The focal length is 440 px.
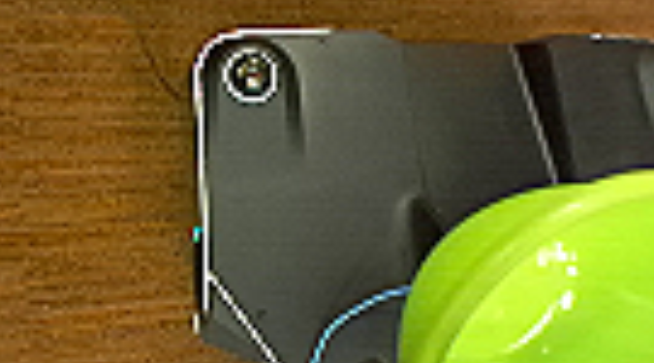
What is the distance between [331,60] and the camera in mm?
474

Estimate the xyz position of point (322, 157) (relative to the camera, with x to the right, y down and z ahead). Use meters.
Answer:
(-0.005, -0.024, 0.447)

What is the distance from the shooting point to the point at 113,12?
532 millimetres

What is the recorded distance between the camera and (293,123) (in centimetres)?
44.9

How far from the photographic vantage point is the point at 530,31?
0.657 metres

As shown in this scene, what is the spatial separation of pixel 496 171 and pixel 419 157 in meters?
0.116

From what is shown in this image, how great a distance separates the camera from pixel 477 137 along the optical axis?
53.3 centimetres

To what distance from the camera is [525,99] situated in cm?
56.4

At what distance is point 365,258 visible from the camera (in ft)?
1.403

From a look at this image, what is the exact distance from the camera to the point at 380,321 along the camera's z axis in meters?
0.415

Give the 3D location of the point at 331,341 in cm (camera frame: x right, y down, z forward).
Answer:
(0.4, 14.7, 40.2)

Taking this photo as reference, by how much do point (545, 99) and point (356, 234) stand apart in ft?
1.005

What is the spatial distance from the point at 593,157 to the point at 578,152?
20mm

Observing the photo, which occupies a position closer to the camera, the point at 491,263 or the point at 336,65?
the point at 491,263

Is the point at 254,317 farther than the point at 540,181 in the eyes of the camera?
No

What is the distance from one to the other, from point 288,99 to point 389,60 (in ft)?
0.416

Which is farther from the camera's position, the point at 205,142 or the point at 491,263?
the point at 205,142
